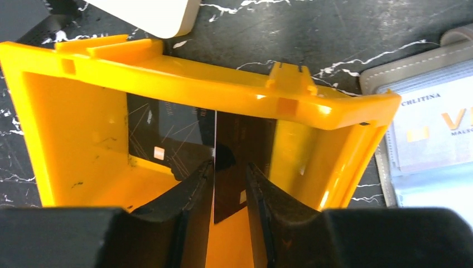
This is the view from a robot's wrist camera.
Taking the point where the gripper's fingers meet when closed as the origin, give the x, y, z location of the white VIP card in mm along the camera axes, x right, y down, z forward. [116, -25, -14]
